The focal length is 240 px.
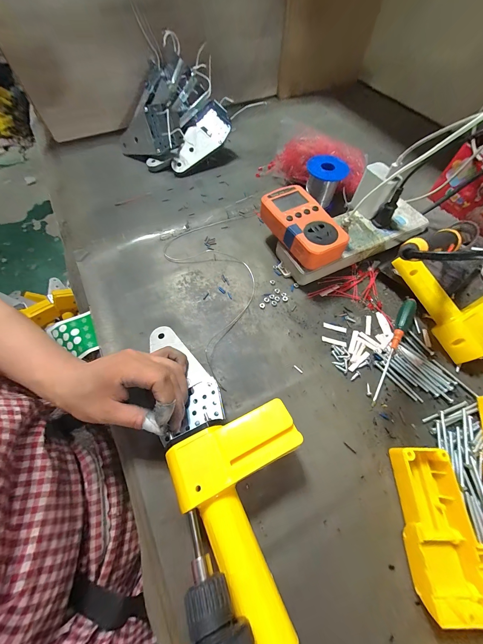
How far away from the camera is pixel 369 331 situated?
0.306m

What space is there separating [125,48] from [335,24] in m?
0.483

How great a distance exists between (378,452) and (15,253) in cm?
196.4

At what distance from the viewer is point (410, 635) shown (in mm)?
187

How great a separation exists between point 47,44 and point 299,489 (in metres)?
0.716

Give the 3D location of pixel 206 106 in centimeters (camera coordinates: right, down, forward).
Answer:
(-6.5, -40.5, 44.9)

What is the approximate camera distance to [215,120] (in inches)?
17.77

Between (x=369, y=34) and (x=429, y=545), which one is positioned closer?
(x=429, y=545)

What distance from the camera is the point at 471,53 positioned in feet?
1.670

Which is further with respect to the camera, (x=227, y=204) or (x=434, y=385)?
(x=227, y=204)

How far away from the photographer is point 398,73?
0.586 meters

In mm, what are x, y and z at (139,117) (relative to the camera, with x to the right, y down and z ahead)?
(-187, -377, 441)

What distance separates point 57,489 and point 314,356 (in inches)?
11.46

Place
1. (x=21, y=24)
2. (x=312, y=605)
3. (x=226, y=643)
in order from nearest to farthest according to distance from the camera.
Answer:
(x=226, y=643)
(x=312, y=605)
(x=21, y=24)

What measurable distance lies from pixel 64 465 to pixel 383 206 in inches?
19.84

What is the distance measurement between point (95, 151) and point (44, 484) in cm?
58.6

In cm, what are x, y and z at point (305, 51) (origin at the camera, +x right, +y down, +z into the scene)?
(15.8, -66.8, 59.0)

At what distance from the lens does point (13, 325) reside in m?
0.251

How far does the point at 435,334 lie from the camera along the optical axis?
29.0 cm

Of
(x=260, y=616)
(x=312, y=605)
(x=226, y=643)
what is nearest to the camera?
(x=226, y=643)

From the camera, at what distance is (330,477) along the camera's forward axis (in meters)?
0.234

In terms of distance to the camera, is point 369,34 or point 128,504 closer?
point 128,504

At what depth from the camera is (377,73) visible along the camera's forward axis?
60.6 cm
